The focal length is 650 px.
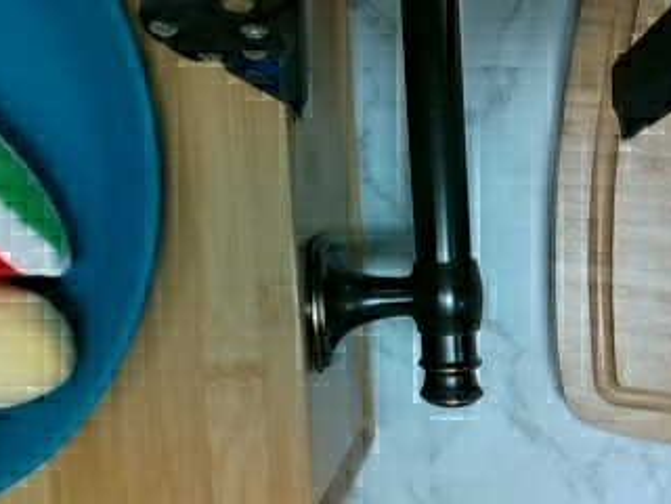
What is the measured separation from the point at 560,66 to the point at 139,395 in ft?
0.79

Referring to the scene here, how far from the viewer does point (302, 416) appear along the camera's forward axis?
222 millimetres

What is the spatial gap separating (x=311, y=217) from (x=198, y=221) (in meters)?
0.04

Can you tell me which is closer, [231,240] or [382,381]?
[231,240]

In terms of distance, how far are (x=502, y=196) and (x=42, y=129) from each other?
0.21 metres

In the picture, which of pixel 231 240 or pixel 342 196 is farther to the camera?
pixel 342 196

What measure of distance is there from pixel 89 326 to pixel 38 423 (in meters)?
0.04

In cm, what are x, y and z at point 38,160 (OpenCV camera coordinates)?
(-10.5, -3.2, 22.8)

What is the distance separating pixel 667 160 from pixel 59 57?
25.4cm

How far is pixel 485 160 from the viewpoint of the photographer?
1.061ft

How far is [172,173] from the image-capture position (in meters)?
0.22

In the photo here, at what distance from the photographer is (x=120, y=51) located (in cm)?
20.2

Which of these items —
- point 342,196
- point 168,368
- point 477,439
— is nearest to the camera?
point 168,368

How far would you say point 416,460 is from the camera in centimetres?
35.0

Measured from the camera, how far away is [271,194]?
0.708ft

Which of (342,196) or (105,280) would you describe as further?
(342,196)

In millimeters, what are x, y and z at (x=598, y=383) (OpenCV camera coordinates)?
(124, 62, 308)

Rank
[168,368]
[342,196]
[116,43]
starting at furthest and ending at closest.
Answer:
1. [342,196]
2. [168,368]
3. [116,43]

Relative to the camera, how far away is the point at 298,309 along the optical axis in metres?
0.22

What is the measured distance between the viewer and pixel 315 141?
0.25 meters

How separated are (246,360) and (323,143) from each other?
0.321ft

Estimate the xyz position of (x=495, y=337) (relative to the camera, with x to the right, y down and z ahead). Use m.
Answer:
(0.082, 0.043, 0.332)

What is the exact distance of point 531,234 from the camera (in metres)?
0.32
